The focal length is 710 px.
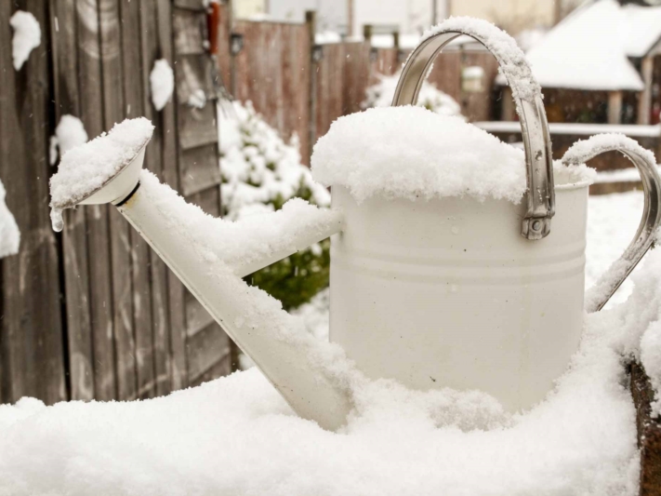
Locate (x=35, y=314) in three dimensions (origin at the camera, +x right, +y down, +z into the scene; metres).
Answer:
(-0.81, 0.18, 1.97)

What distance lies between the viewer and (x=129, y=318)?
243cm

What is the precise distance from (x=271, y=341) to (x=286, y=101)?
6.54m

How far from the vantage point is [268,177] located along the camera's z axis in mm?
4306

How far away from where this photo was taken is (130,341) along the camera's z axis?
2.45 m

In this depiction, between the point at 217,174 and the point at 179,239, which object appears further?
the point at 217,174

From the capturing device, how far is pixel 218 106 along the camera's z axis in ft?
17.0

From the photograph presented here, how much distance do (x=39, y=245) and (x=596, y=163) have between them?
27.4ft

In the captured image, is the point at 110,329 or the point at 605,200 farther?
the point at 605,200

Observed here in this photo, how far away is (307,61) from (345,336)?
22.7 feet

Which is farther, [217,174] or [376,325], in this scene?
[217,174]

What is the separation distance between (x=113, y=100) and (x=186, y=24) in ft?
2.22

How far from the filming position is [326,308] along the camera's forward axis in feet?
16.5

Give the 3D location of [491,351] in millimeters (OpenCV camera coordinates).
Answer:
(181, 116, 795)

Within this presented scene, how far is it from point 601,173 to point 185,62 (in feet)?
23.2

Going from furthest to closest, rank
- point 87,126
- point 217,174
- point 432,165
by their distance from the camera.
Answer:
point 217,174
point 87,126
point 432,165

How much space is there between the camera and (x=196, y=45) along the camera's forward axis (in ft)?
9.45

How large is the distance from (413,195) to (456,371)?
205mm

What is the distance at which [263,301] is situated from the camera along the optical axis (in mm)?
799

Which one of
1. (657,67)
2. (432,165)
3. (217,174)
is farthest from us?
(657,67)

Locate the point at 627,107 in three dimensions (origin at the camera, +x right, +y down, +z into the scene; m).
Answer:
(4.77, -2.25, 11.27)

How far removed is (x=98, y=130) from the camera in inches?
85.2

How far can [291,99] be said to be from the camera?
721 cm
